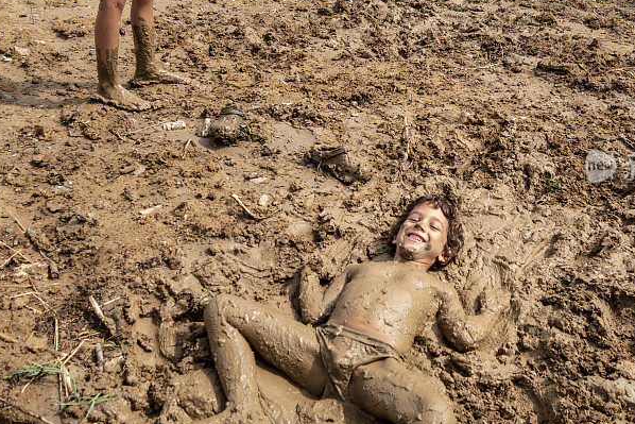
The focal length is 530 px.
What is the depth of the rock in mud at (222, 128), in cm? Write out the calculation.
Edge pixels: (201, 131), (249, 132)
Physical size ≈ 35.8 cm
Size in the image = √((249 − 201)² + (132 − 131)²) = 48 px
Distance from the camera = focal length × physical size ÷ size in the image = 530 × 35.8 ÷ 48 = 395.3 cm
